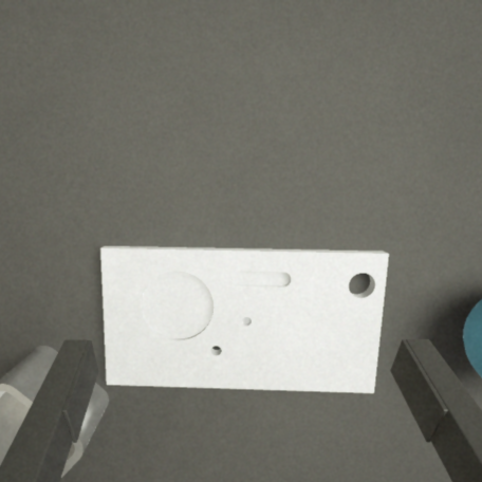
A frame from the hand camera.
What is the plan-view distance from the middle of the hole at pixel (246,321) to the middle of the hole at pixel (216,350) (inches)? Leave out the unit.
1.0
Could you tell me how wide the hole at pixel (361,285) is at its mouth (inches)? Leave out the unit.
0.6
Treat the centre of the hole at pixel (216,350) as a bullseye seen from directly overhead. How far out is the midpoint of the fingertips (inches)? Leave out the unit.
2.1
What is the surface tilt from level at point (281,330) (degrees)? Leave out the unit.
0
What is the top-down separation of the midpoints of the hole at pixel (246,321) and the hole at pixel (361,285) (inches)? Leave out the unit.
2.7
